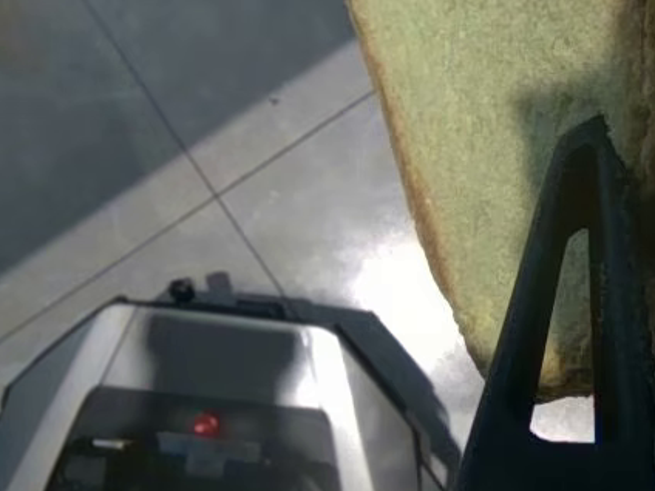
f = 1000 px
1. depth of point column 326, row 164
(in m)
1.350 m
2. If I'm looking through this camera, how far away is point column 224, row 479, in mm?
1140 mm
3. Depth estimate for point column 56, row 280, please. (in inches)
55.5 in
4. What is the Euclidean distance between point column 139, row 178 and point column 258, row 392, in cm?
39.6 cm
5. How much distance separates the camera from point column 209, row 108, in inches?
54.2 in
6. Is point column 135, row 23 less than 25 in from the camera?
nope
